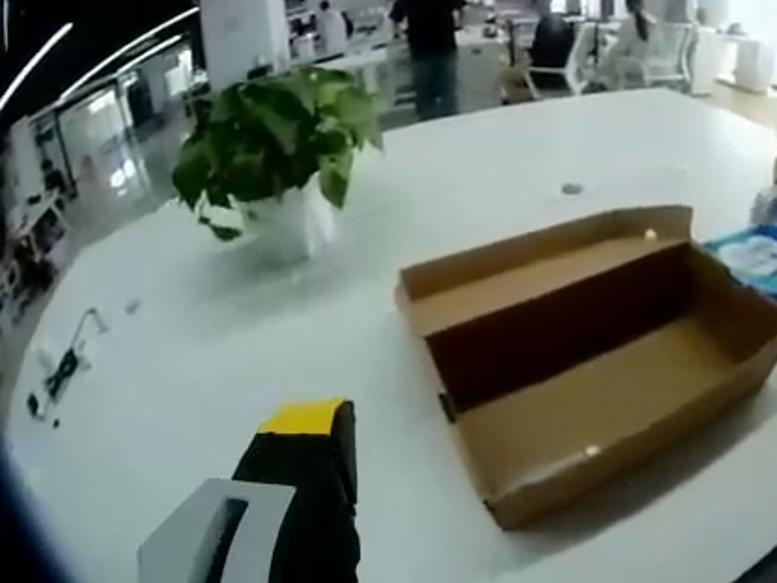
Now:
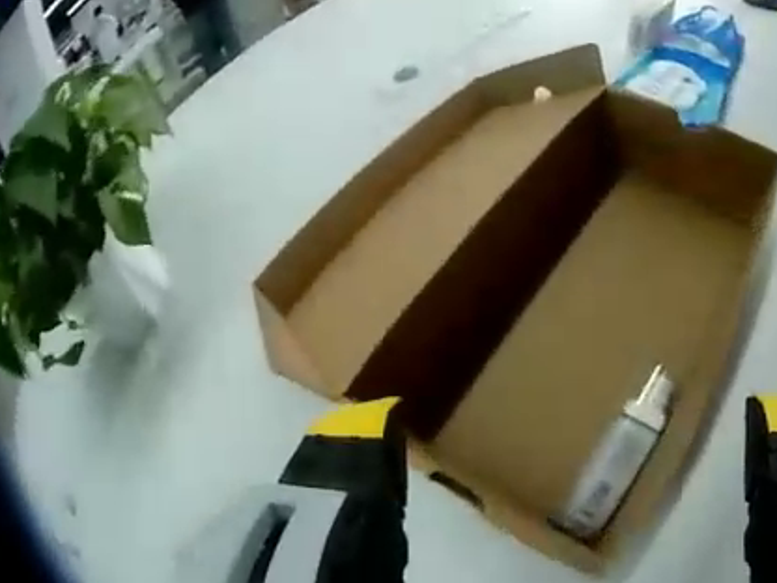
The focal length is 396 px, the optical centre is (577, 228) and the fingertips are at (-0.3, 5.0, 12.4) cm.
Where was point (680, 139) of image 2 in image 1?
[731, 292]
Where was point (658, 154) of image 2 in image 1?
[713, 301]
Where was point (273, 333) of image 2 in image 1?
[399, 307]
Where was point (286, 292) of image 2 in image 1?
[420, 286]
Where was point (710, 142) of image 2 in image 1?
[747, 300]
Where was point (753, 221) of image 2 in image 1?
[743, 364]
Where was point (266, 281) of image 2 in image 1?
[410, 272]
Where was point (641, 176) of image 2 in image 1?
[699, 316]
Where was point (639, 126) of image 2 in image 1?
[708, 277]
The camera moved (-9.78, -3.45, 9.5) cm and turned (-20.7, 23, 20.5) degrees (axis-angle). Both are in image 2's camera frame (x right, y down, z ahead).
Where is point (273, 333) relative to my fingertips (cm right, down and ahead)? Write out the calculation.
In image 1: (399, 307)
Lens distortion: too large to triangulate
Depth by eye ≈ 17.9 cm
Right of the camera ≈ -18.2 cm
Down from the camera ≈ 6.3 cm
Offset = (right, down, depth) - fingertips = (-18.2, 6.3, 17.9) - (-0.3, 5.0, 12.4) = (-17.9, 1.3, 5.5) cm
Would closing now pinch that exact spot? no
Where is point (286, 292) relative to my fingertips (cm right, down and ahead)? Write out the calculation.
In image 1: (420, 286)
Lens distortion: too large to triangulate
Depth by eye ≈ 25.1 cm
Right of the camera ≈ -23.3 cm
Down from the camera ≈ 5.2 cm
Offset = (right, down, depth) - fingertips = (-23.3, 5.2, 25.1) - (-0.3, 5.0, 12.4) = (-23.0, 0.2, 12.7) cm
Would closing now pinch that exact spot? no
